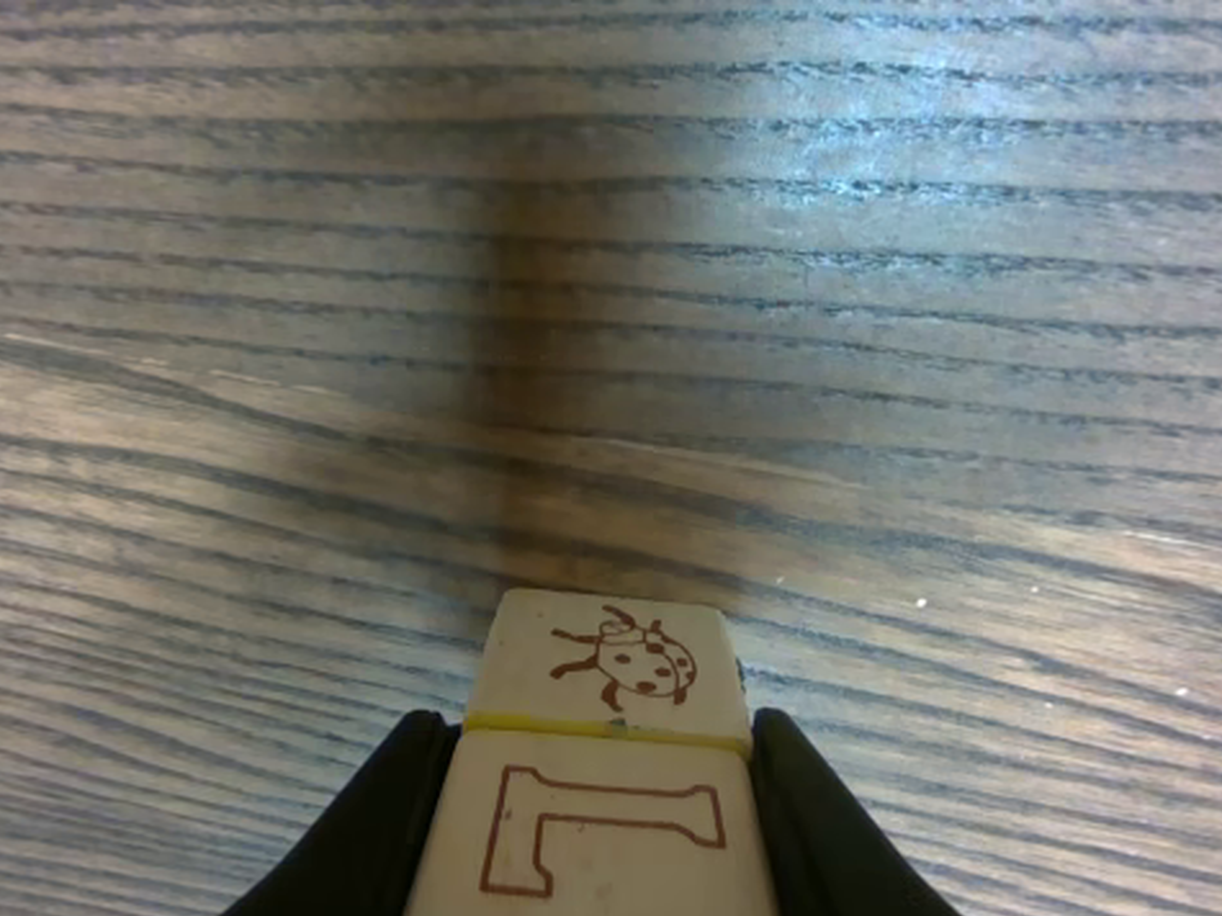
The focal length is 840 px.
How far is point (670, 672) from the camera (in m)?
0.098
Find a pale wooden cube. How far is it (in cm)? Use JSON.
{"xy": [598, 832], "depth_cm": 7.4}
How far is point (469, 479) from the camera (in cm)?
11.0
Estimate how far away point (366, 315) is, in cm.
10.5
